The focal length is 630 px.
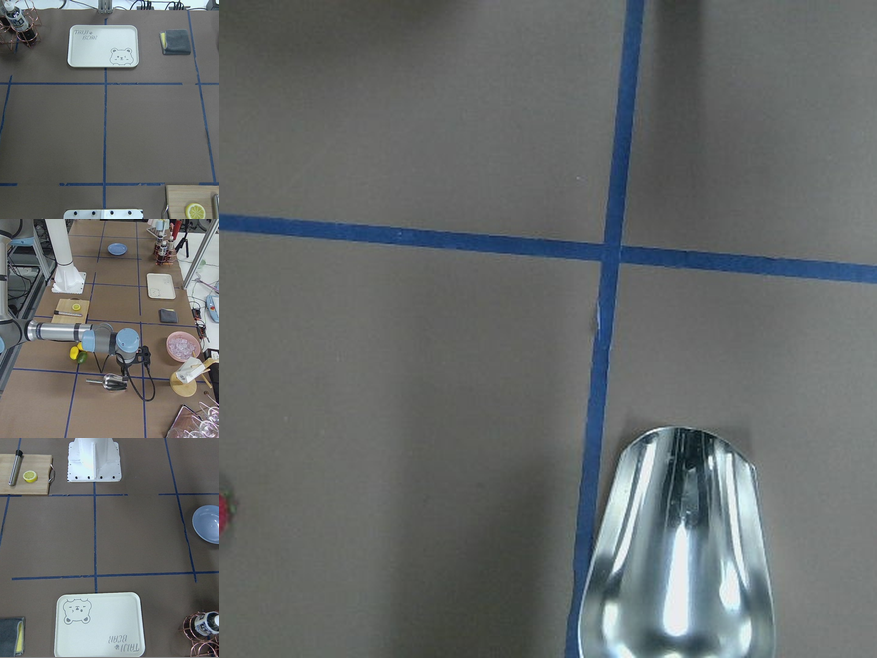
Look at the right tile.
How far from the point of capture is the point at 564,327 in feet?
1.182

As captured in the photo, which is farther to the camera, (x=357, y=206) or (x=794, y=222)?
(x=357, y=206)

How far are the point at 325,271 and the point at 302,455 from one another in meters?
0.109

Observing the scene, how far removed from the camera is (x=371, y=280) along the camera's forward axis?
1.234ft

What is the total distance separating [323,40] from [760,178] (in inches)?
10.53

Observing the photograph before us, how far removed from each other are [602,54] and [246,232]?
23.2 cm

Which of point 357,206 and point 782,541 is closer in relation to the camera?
point 782,541

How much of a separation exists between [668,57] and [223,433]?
0.338 m

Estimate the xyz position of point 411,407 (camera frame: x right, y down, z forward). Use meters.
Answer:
(-0.078, 0.045, 0.372)

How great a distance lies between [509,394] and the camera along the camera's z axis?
0.364 metres

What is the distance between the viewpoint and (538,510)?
1.184ft

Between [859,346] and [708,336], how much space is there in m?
0.082

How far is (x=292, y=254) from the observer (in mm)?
383

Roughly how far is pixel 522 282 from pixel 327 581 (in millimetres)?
207

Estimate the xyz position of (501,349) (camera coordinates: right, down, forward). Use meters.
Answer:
(-0.026, 0.011, 0.365)

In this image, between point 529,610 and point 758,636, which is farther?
point 529,610

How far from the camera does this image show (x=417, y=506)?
37.0 cm

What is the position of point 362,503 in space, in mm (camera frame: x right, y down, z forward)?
(-107, 101, 375)

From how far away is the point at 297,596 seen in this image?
379mm

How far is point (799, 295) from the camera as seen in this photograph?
0.343 metres

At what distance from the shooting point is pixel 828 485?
339 mm
